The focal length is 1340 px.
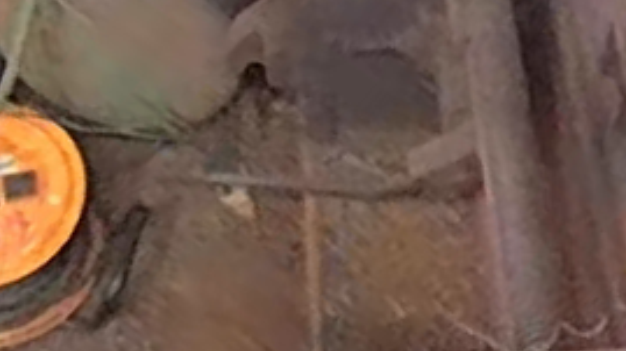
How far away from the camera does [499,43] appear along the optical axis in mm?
1086

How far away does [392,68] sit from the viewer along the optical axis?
1274 millimetres

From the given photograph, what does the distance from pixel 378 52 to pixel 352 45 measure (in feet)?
0.082

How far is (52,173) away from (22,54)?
153 mm

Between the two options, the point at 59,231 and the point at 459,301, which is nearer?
the point at 459,301

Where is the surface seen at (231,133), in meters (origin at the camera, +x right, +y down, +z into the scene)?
(-0.109, -0.056, 1.780)

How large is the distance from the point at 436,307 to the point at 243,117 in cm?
54.1

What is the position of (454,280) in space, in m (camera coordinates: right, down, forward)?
(0.141, 0.104, 1.325)

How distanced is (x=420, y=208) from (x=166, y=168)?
0.550 meters

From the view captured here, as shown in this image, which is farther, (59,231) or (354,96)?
(59,231)

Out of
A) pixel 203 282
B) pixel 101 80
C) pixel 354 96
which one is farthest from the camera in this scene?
pixel 203 282

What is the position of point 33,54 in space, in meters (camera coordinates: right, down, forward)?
(-0.324, -0.140, 1.547)

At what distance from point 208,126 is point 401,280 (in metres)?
0.534

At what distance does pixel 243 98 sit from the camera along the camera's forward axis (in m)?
1.776

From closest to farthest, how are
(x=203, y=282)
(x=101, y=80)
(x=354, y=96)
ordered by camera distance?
1. (x=354, y=96)
2. (x=101, y=80)
3. (x=203, y=282)

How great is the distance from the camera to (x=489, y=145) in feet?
3.631

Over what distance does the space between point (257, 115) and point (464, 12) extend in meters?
0.617

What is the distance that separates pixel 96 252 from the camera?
170.4 cm

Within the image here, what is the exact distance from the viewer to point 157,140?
1.791 meters

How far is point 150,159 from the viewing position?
5.864 ft

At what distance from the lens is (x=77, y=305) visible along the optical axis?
1.687 metres

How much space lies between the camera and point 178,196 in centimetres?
177.9

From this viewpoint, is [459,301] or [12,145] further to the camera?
[12,145]
